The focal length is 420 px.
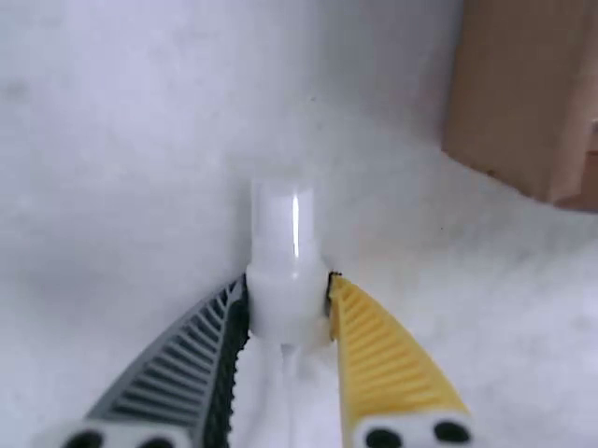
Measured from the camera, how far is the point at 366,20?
0.103m

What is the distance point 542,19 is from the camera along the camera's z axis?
0.207 ft

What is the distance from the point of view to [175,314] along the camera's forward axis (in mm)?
128

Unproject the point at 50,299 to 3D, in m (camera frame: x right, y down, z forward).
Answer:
(-0.074, 0.022, 0.127)

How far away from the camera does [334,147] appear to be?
112 millimetres

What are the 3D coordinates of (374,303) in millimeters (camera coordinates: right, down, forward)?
(19, 20, 107)

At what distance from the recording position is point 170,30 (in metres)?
0.104

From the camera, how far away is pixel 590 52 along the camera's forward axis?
54 mm

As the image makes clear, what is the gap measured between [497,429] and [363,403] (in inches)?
3.29

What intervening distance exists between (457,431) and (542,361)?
7.4 cm

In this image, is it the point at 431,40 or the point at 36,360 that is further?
the point at 36,360

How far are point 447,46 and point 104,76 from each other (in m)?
0.086

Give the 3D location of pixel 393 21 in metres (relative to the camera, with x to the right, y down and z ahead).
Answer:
(0.023, -0.050, 0.103)

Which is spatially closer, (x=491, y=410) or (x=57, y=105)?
(x=57, y=105)

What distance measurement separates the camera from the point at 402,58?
106 millimetres

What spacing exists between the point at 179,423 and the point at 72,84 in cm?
8.7

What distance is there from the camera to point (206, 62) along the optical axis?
0.349 feet

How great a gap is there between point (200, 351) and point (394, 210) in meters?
0.063

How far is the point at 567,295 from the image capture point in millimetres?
124

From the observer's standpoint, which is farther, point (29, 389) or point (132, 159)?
point (29, 389)

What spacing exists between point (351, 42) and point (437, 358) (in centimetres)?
9.5
